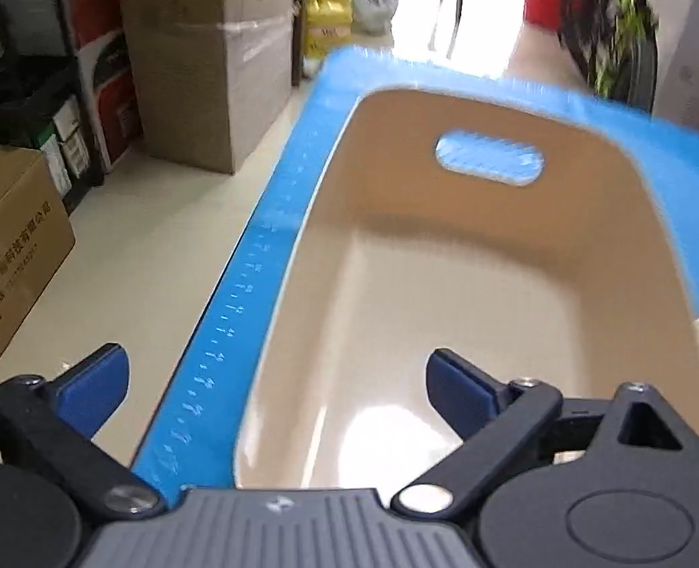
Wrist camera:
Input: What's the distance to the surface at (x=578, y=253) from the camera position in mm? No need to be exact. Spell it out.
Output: Three hundred forty-nine millimetres.
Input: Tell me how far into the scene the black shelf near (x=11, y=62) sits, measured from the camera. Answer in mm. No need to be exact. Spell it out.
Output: Six hundred sixty-five millimetres.
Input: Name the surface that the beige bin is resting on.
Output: A blue mat with white markings
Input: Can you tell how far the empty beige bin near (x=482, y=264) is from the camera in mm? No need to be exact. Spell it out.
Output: Three hundred seventy-four millimetres.
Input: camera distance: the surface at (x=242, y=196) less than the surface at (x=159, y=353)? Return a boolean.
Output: False
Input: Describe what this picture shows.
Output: A robot gripper with dark blue pads is held over a beige plastic bin on a blue surface with white markings, with cardboard boxes on the floor nearby.
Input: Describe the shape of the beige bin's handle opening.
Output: An elongated oval with rounded ends
